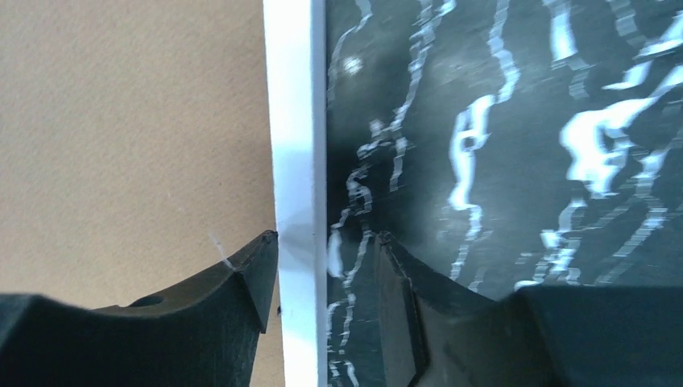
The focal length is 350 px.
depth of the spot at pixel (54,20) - 15 cm
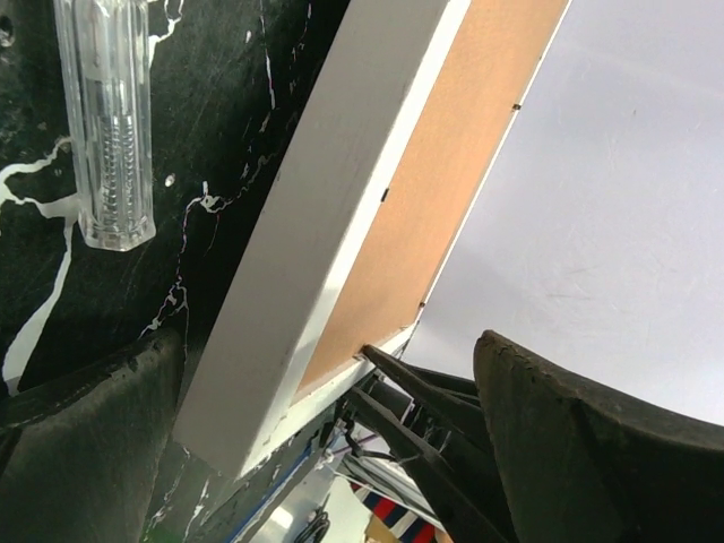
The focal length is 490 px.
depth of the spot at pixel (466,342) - 87 cm
